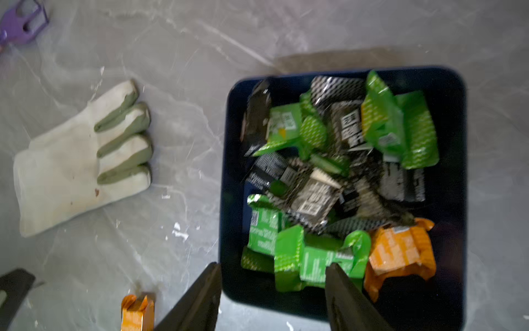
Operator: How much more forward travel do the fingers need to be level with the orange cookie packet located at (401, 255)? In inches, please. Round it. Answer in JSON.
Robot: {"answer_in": 2}
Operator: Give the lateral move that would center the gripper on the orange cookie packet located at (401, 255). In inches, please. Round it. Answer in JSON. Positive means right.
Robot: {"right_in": 5}
